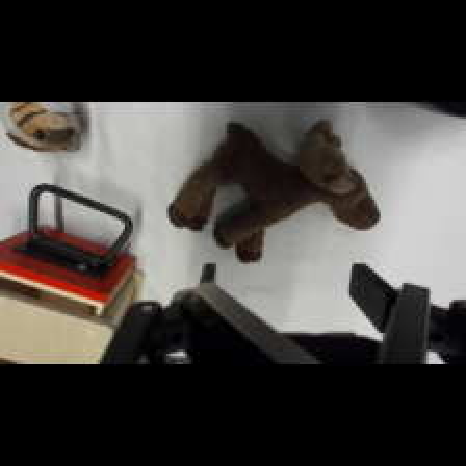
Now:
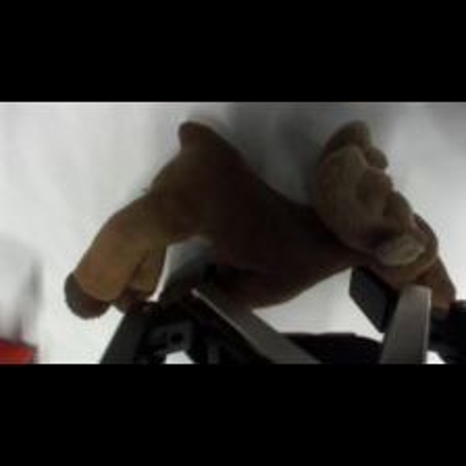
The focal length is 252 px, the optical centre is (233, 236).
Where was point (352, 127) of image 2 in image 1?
[322, 123]
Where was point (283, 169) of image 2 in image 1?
[282, 146]
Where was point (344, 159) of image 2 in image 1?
[312, 139]
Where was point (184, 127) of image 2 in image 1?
[229, 125]
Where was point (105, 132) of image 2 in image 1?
[181, 127]
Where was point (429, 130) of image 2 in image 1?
[368, 120]
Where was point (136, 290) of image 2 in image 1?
[200, 217]
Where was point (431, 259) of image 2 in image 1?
[362, 193]
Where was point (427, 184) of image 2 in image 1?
[369, 153]
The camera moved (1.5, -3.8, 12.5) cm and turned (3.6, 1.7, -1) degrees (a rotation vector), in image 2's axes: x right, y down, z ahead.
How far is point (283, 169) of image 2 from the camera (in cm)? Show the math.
Match in image 1: (282, 146)
Lens distortion: small
Corrected for the turn = (282, 146) rotated by (-3.6, -1.7, 1) degrees = (275, 165)
Parallax in x = 275 − 283 = -8 px, too small to triangulate
Estimated depth ≈ 16.3 cm
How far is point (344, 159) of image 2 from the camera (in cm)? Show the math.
Match in image 1: (312, 139)
Lens distortion: small
Corrected for the turn = (312, 139) rotated by (-3.6, -1.7, 1) degrees = (304, 159)
Parallax in x = 304 − 344 = -40 px
Pixels from centre = 304 − 233 = 71 px
Depth = (focal length × move right − pixels from centre × move ahead) ÷ parallax = (252 × 1.5 − 71 × 12.5) ÷ (-40) = (378 − 887.5) ÷ (-40) = -509.5 ÷ (-40) = 12.7 cm
